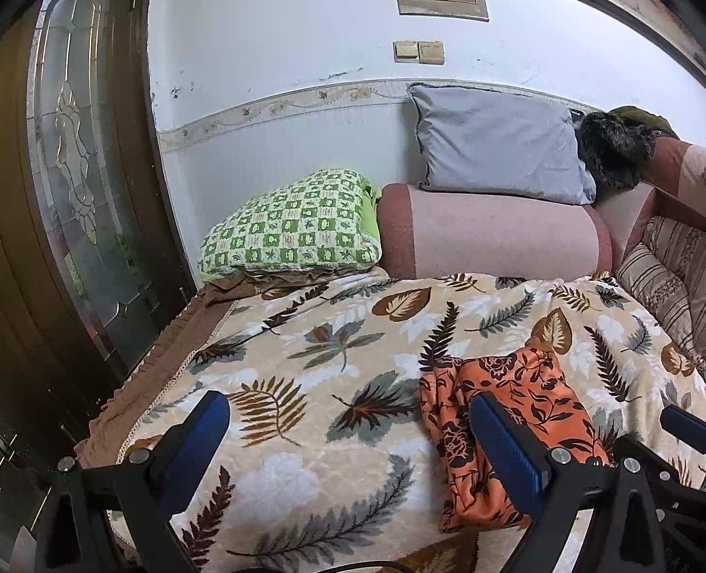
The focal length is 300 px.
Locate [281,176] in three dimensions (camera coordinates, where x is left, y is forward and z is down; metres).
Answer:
(0.264, 1.033, -0.416)

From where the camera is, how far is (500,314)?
1.970ft

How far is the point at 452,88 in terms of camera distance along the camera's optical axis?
2.490 ft

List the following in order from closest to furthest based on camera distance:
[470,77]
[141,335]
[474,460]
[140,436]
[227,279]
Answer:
[474,460] < [140,436] < [227,279] < [470,77] < [141,335]

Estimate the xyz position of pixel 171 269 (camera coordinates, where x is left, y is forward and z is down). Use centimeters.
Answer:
(75.9, 107.0, -8.5)

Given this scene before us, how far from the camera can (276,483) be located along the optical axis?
0.297 meters

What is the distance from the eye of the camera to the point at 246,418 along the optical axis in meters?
0.400

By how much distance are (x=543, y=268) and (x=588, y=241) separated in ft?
0.686

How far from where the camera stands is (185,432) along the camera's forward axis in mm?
76

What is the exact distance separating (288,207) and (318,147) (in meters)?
0.348

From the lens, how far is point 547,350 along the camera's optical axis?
0.412 meters

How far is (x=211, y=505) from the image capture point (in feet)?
0.872

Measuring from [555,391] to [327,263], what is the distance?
1.880ft

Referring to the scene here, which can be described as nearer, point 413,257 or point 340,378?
point 340,378

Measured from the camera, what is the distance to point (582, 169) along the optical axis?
2.487 feet

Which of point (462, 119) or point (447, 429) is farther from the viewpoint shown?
point (462, 119)

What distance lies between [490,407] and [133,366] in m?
1.142

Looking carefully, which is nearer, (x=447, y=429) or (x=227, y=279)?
(x=447, y=429)

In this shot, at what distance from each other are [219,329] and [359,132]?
2.559 ft

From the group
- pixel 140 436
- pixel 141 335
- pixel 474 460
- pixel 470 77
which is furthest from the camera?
pixel 141 335

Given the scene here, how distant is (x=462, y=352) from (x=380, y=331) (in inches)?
6.64

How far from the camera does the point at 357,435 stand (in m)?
0.370

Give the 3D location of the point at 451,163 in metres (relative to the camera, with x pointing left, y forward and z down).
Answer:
(-0.299, 0.812, -0.378)
